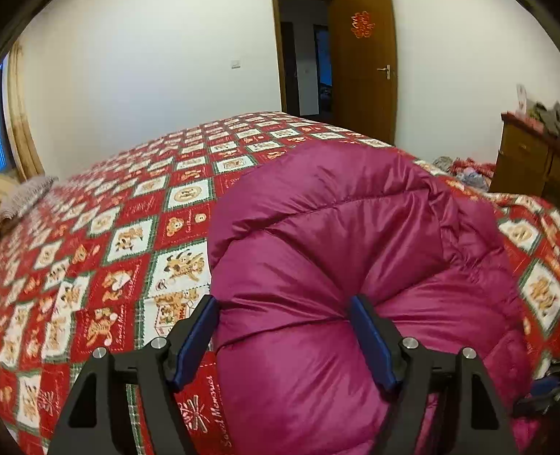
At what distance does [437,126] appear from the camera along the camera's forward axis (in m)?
1.424

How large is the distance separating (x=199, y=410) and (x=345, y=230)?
5.88 inches

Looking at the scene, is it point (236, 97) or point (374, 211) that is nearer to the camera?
point (374, 211)

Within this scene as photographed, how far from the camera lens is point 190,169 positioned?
0.478m

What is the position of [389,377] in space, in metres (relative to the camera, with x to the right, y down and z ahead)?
(0.039, 0.052, 0.058)

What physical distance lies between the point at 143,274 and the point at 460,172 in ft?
5.964

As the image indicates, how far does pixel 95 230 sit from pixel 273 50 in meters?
2.325

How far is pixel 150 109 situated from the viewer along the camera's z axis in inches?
62.08

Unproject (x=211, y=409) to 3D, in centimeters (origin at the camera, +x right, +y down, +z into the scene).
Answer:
(-4.4, 11.4, 10.1)

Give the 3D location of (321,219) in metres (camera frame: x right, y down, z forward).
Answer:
(0.025, -0.005, 0.132)

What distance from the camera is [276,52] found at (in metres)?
1.768

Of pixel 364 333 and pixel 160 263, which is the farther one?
pixel 160 263

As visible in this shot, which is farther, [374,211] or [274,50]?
[274,50]

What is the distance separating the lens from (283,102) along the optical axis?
2110mm

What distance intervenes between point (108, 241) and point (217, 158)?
33.4cm

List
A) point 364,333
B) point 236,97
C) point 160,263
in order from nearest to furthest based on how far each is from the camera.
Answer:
point 364,333 < point 160,263 < point 236,97

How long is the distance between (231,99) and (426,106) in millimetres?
1821

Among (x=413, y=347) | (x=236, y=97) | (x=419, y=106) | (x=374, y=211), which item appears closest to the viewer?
(x=413, y=347)

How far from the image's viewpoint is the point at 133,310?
0.568 ft

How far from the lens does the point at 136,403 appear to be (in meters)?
0.097

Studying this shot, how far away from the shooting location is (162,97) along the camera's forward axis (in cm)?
157.4

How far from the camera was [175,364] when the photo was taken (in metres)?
0.063

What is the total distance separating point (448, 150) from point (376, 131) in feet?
2.842
